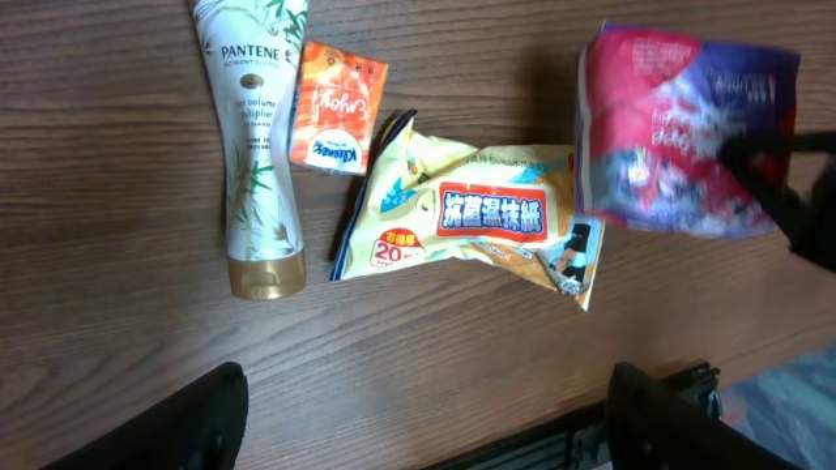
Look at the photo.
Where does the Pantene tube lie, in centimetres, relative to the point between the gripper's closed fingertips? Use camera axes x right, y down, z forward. (-9.0, -14.5, 13.4)
